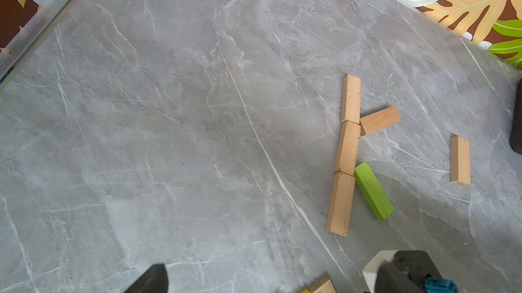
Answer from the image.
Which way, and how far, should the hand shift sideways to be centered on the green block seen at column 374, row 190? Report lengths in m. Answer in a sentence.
The lateral offset of the green block seen at column 374, row 190 from the gripper fingertips is 0.146 meters right.
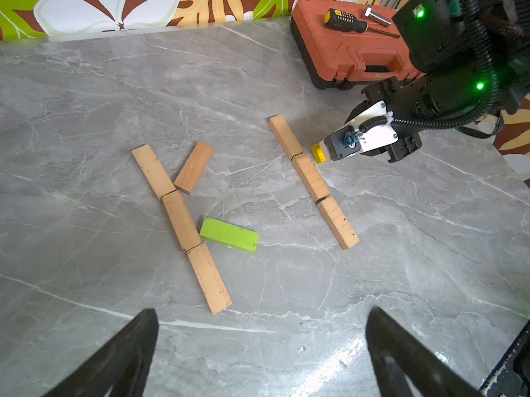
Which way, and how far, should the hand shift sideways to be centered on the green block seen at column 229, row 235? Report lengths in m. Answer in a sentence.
The lateral offset of the green block seen at column 229, row 235 from the gripper fingertips is 0.040 meters left.
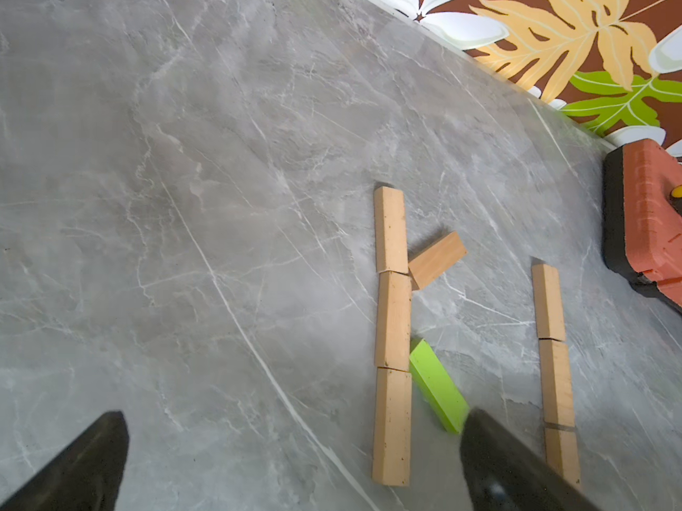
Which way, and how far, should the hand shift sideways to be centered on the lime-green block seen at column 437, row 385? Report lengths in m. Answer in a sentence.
The lateral offset of the lime-green block seen at column 437, row 385 from the gripper fingertips is 0.124 meters right.
